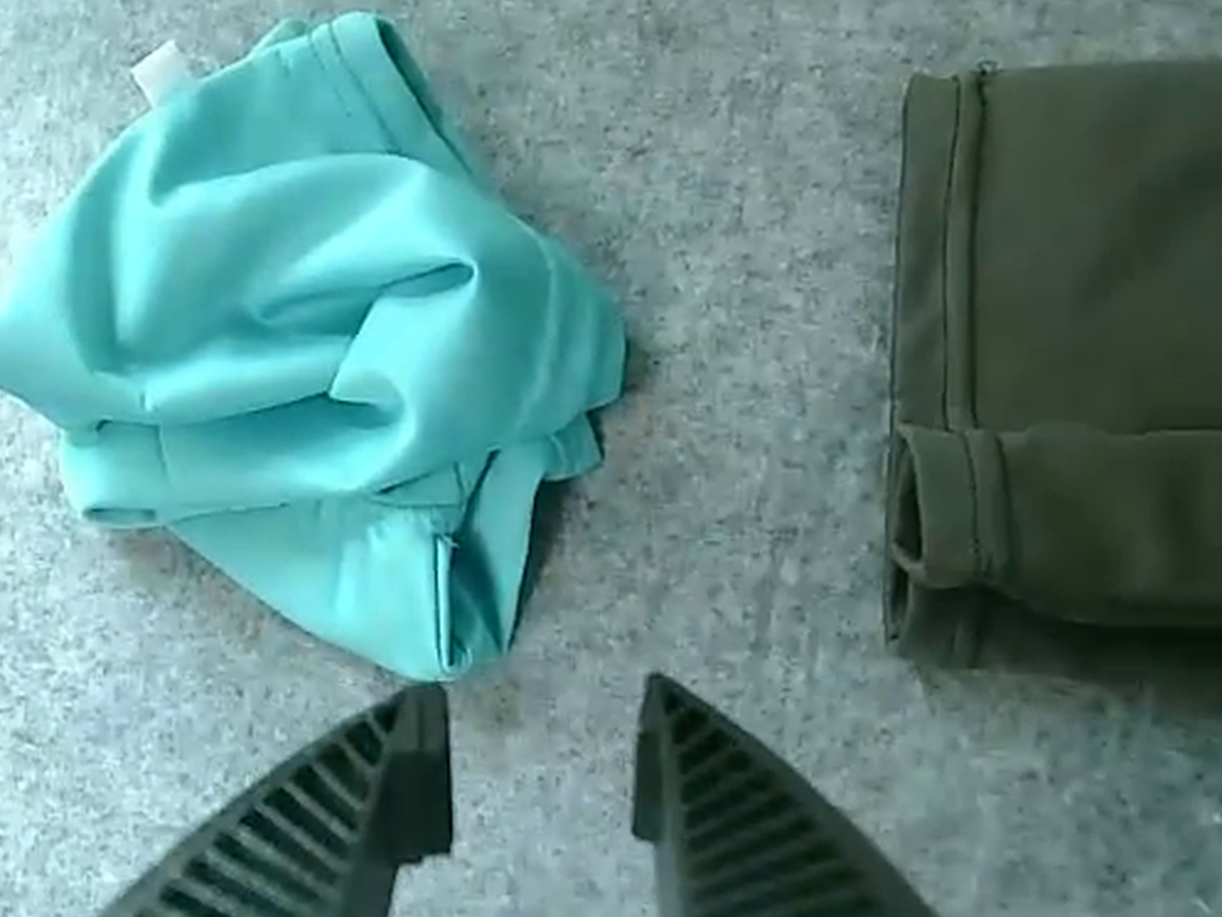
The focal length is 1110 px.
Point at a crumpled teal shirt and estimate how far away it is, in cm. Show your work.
Position in the image: (306, 310)
Edge pixels: (123, 133), (516, 618)
Span in pixels = sqrt((516 - 123)^2 + (618 - 133)^2) = 624 px
Actual span: about 15.6 cm
Depth = focal length * actual span / span in pixels = 1110 * 15.6 / 624 = 27.8 cm
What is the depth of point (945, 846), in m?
0.267
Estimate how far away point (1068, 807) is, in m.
0.262
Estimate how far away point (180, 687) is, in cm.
32.9
